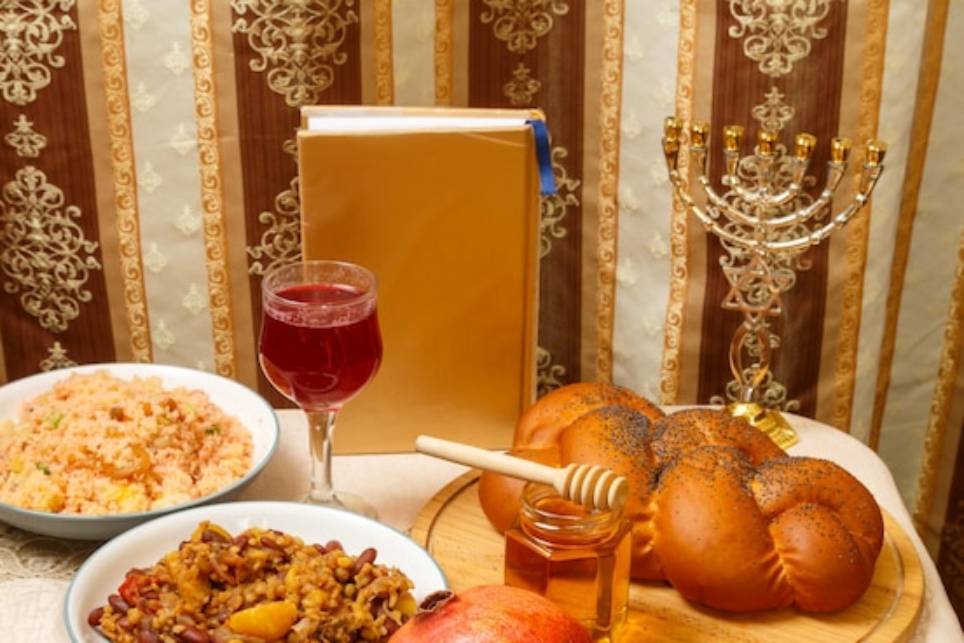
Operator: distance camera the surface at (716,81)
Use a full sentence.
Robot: Seen from the camera, the surface at (716,81) lies at a depth of 180 centimetres.
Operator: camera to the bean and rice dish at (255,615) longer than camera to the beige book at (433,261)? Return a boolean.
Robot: False
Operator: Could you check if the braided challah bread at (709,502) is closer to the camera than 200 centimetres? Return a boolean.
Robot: True
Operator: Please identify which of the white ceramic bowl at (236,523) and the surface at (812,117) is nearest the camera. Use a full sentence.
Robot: In the depth comparison of the white ceramic bowl at (236,523) and the surface at (812,117), the closer one is the white ceramic bowl at (236,523).
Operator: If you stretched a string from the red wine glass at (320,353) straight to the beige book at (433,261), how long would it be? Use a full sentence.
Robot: The vector from the red wine glass at (320,353) to the beige book at (433,261) has a length of 15 centimetres.
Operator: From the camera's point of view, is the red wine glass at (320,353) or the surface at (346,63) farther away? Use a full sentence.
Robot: Between the surface at (346,63) and the red wine glass at (320,353), the more distant from the lens is the surface at (346,63).
